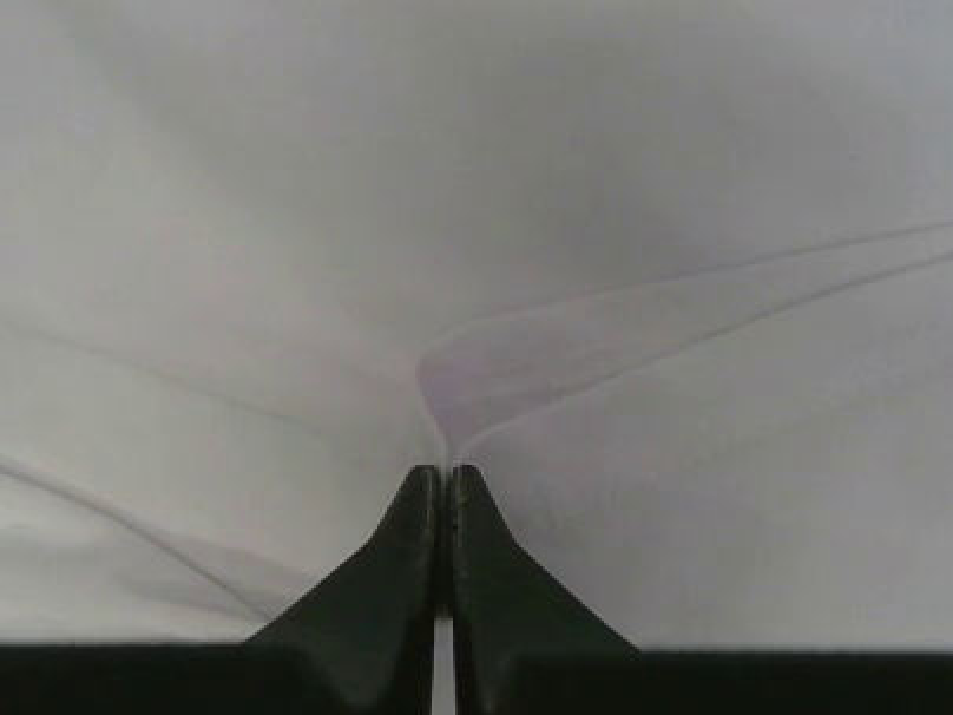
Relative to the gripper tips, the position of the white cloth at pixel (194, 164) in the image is higher.
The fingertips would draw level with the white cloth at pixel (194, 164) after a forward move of 61 millimeters.
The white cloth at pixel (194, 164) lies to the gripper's left.
